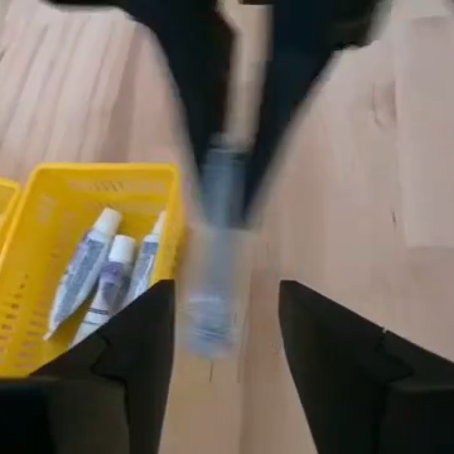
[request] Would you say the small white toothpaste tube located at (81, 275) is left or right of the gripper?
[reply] Left
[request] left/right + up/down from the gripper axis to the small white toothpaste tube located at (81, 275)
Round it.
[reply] Left: 3in, down: 3in
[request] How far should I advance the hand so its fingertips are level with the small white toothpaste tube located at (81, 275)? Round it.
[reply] About 6in
